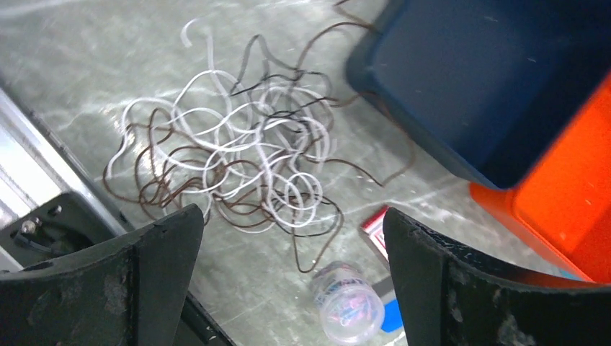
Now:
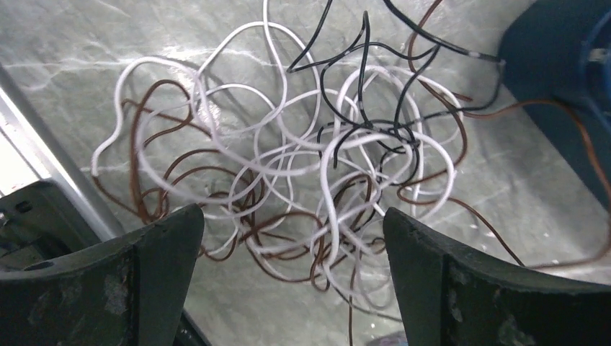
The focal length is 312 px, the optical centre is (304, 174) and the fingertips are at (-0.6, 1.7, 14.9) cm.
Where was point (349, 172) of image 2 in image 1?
[275, 151]
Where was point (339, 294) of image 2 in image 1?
[286, 241]
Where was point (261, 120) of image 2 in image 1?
[216, 126]
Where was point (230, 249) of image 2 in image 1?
[206, 220]
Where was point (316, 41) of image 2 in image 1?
[243, 77]
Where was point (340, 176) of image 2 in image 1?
[270, 153]
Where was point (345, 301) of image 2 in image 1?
[291, 245]
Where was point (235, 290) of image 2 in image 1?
[213, 253]
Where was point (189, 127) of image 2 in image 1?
[171, 138]
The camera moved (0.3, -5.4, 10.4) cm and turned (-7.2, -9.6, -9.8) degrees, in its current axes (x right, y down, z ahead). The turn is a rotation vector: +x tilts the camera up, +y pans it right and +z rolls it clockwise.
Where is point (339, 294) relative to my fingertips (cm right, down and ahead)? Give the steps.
Match in image 1: (286, 241)
Lens distortion: small
Without the rotation = (286, 241) rotated by (7.2, 9.6, 9.8) degrees = (330, 202)
Shift in y = 202 - 294 = -92 px
Pixels from centre = 202 - 174 = 28 px
Depth = (focal length × move down - pixels from centre × move ahead) / shift = (312 × (-5.4) - 28 × 10.4) / (-92) = (-1684.8 - 291.2) / (-92) = -1976 / (-92) = 21.5 cm
Right of the camera = (x - centre x) × depth / focal length = (339 - 304) × 21.5 / 312 = 2.4 cm
Down from the camera = (y - centre y) × depth / focal length = (294 - 174) × 21.5 / 312 = 8.3 cm
Offset = (right, down, depth) - fingertips = (2.4, 8.3, 21.5) - (-0.6, 1.7, 14.9) = (3.0, 6.6, 6.6) cm
Would the fingertips close on that exact spot? no
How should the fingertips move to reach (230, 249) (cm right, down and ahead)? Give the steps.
Match in image 1: (206, 220)
Lens distortion: small
Without the rotation = (206, 220) rotated by (7.2, 9.6, 9.8) degrees = (259, 167)
Shift in y = 167 - 249 = -82 px
Pixels from centre = 167 - 174 = -7 px
Depth = (focal length × move down - pixels from centre × move ahead) / shift = (312 × (-5.4) - (-7) × 10.4) / (-82) = (-1684.8 - (-72.8)) / (-82) = -1612 / (-82) = 19.7 cm
Right of the camera = (x - centre x) × depth / focal length = (230 - 304) × 19.7 / 312 = -4.7 cm
Down from the camera = (y - centre y) × depth / focal length = (249 - 174) × 19.7 / 312 = 4.7 cm
Offset = (right, down, depth) - fingertips = (-4.7, 4.7, 19.7) - (-0.6, 1.7, 14.9) = (-4.1, 3.0, 4.8) cm
Would the fingertips close on that exact spot? no
